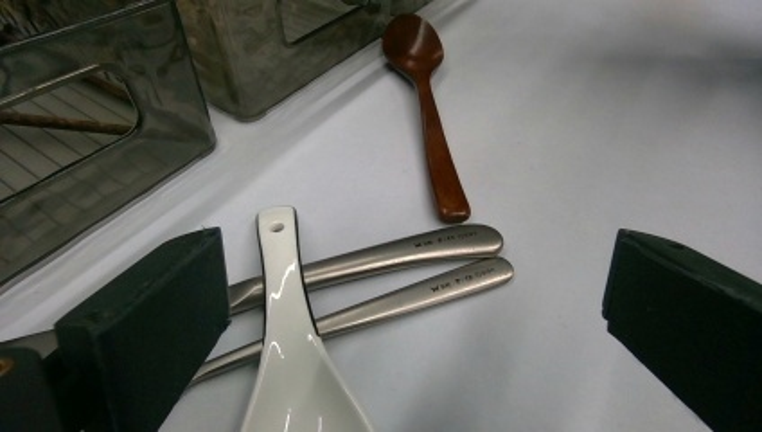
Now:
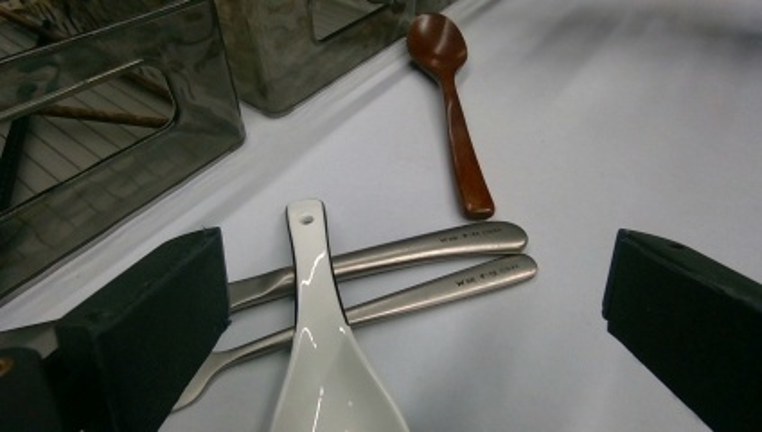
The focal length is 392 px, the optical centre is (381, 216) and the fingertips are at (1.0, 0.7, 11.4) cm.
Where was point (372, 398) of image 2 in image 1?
[342, 412]
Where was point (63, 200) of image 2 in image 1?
[20, 212]
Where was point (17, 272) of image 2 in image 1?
out of view
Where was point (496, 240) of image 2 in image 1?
[471, 244]
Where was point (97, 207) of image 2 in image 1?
[58, 219]
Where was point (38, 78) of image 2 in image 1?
out of view
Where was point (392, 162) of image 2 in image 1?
[367, 166]
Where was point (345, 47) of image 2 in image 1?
[319, 49]
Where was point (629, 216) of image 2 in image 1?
[606, 216]
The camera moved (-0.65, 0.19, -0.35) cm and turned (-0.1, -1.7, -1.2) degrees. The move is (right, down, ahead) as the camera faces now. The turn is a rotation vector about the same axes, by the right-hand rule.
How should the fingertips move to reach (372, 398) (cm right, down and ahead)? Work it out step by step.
Same point in image 1: (342, 412)
Lens distortion: small
With the camera's turn undone = (342, 412) rotated by (0.1, 1.7, 1.2) degrees = (350, 410)
Disparity in x = 350 − 372 = -22 px
Pixels from centre = 350 − 381 = -31 px
Depth = (focal length × move right − pixels from centre × move ahead) ÷ disparity = (392 × (-0.65) − (-31) × (-0.35)) ÷ (-22) = (-254.8 − 10.85) ÷ (-22) = -265.65 ÷ (-22) = 12.1 cm
Right of the camera = (x − centre x) × depth ÷ focal length = (372 − 381) × 12.1 ÷ 392 = -0.3 cm
Down from the camera = (y − centre y) × depth ÷ focal length = (398 − 216) × 12.1 ÷ 392 = 5.6 cm
From the fingertips = (right, down, depth) − fingertips = (-0.3, 5.6, 12.1) − (1.0, 0.7, 11.4) = (-1.3, 4.9, 0.7) cm
If I closed now, would that point be between the fingertips? no
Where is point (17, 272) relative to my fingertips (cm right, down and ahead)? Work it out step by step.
Same point in image 1: out of view, so can't triangulate
Estimated depth ≈ 14.6 cm
Right of the camera = (x − centre x) × depth ÷ focal length = (17 − 381) × 14.6 ÷ 392 = -13.6 cm
Down from the camera = (y − centre y) × depth ÷ focal length = (272 − 216) × 14.6 ÷ 392 = 2.1 cm
From the fingertips = (right, down, depth) − fingertips = (-13.6, 2.1, 14.6) − (1.0, 0.7, 11.4) = (-14.6, 1.4, 3.2) cm
If I closed now, would that point be between the fingertips? no
